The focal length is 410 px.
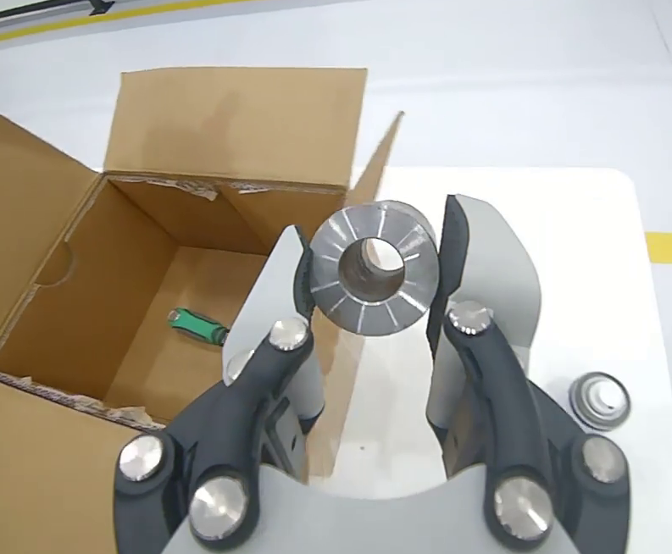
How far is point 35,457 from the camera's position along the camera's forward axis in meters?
0.336

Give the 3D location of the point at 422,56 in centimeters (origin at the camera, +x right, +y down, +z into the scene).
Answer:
(34.5, -91.7, 161.7)

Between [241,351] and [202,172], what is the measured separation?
1.242 ft

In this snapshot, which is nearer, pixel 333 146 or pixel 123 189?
pixel 333 146

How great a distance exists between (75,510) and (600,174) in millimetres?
597

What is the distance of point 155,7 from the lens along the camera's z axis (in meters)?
2.411

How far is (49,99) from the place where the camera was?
2166mm

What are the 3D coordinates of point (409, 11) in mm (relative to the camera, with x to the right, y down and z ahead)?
(322, -1239, 1766)

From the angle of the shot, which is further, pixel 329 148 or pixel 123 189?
pixel 123 189

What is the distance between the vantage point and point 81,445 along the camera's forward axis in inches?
13.20

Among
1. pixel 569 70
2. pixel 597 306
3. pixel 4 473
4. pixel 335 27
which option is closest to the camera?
pixel 4 473

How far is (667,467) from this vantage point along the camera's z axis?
0.353 metres

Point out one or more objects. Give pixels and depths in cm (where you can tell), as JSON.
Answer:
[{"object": "small round metal bearing", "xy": [601, 400], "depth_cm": 30.1}, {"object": "hollow metal cylinder", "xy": [374, 269]}, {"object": "green-handled ratchet wrench", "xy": [199, 325], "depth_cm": 52.3}, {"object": "open cardboard box", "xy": [41, 205], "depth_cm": 45.1}]

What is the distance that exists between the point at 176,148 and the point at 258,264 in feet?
0.598

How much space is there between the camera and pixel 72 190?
471 millimetres

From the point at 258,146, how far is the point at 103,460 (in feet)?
0.917

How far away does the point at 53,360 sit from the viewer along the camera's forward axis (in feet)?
1.568

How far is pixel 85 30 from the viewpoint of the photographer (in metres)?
2.477
